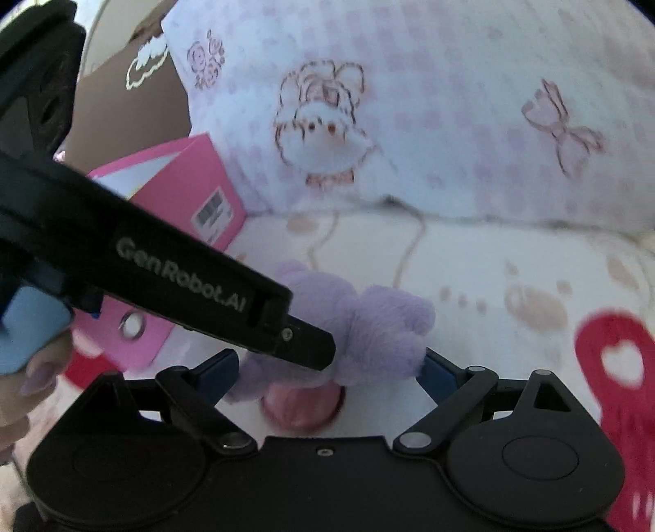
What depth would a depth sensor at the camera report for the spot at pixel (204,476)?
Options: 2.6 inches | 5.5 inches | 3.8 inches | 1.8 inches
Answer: 1.8 inches
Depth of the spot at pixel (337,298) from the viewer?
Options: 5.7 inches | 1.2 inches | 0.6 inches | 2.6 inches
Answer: 5.7 inches
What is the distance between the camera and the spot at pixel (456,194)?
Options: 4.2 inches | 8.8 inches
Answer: 8.8 inches
